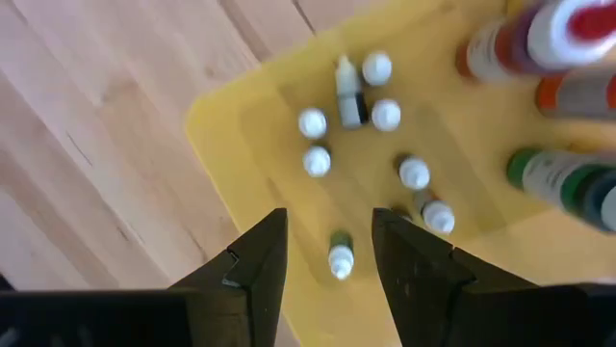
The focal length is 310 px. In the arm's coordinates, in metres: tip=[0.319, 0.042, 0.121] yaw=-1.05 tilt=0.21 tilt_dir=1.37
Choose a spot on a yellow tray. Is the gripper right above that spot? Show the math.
Yellow tray: pixel (232, 116)
Going straight down, the gripper lands at: (347, 157)
Gap right in the image ≈ -0.088 m
Gap up in the image ≈ 0.031 m
Image right, in the arm's axes = (cos(yaw), sin(yaw)) = (cos(-1.05), sin(-1.05)) = (0.498, -0.867)
Image up, in the arm's axes = (-sin(yaw), cos(yaw)) = (0.867, 0.498)
Move = gap right * image right + gap up * image up = -0.088 * (0.498, -0.867) + 0.031 * (0.867, 0.498) = (-0.017, 0.092) m
New position = tip + move = (0.319, 0.042) + (-0.017, 0.092) = (0.302, 0.134) m
Length of the move = sqrt((-0.017)^2 + 0.092^2) = 0.094 m
Lined up (within 0.02 m)? 0.094 >= 0.02, so no
